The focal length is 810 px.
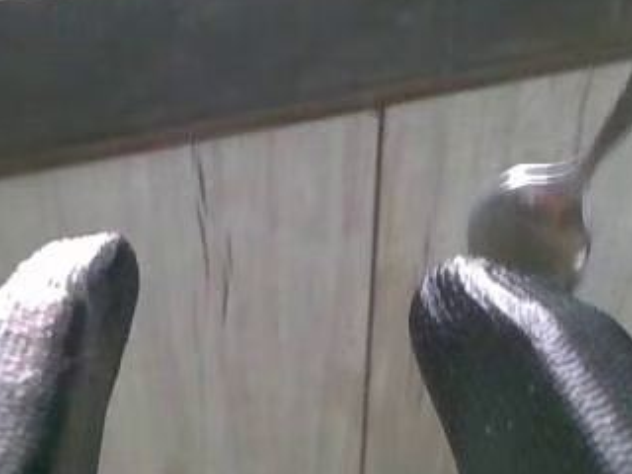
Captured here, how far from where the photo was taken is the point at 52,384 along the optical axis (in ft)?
0.215

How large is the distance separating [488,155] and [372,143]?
8.5 cm

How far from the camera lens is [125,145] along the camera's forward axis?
0.395m

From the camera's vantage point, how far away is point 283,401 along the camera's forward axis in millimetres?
550

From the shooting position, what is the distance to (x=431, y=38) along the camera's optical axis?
43.1 centimetres

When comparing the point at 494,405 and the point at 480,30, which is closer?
the point at 494,405

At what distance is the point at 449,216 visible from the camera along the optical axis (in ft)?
1.723

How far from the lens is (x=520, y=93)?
0.493 meters

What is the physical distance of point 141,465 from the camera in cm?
53.1

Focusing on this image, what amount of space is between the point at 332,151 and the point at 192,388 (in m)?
0.177

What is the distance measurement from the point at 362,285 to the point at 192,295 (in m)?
0.114

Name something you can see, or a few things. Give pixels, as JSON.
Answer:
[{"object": "spoon", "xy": [542, 228]}]

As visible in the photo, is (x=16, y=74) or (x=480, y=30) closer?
(x=16, y=74)

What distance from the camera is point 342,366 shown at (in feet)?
1.820

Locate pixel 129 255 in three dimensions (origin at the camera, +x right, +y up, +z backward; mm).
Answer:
(-23, -2, -98)

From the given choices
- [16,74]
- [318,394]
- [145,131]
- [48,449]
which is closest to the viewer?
[48,449]

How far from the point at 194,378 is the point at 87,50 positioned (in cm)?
23.3

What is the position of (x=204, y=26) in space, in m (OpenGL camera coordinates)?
(-0.053, 0.099, -0.373)
